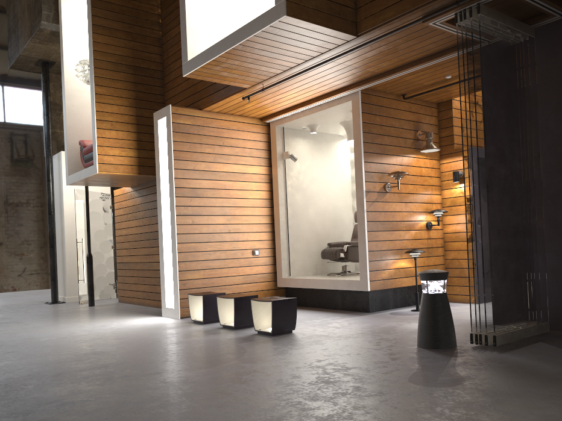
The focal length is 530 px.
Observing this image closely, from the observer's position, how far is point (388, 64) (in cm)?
638

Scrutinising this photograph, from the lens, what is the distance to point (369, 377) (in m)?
3.75

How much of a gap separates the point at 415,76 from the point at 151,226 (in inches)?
204

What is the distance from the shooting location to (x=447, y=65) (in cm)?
653

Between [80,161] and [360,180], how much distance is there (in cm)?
521

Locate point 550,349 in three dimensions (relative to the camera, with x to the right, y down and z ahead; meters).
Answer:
(2.26, 1.17, 4.37)

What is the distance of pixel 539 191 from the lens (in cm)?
513

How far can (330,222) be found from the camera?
30.4ft

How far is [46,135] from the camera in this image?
11.4 meters

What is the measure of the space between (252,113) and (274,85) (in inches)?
65.8

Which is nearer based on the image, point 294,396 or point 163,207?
point 294,396

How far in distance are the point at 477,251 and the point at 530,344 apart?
95 cm

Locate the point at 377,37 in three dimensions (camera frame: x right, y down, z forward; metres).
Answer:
(0.96, -1.72, 5.42)

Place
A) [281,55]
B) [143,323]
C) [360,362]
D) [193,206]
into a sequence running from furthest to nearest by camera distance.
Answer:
1. [193,206]
2. [143,323]
3. [281,55]
4. [360,362]

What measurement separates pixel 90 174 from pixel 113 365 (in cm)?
458

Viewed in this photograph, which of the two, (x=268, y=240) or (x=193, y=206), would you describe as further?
(x=268, y=240)

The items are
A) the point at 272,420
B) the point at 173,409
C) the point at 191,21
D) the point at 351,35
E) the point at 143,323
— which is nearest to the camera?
the point at 272,420

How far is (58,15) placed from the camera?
982 centimetres

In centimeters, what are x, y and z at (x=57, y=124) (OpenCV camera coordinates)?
(-500, -192, 1220)

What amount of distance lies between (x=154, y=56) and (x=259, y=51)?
3792 mm

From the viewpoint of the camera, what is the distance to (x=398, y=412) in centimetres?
294

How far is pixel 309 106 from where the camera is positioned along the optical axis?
787 cm

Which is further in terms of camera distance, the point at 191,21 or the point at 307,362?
the point at 191,21
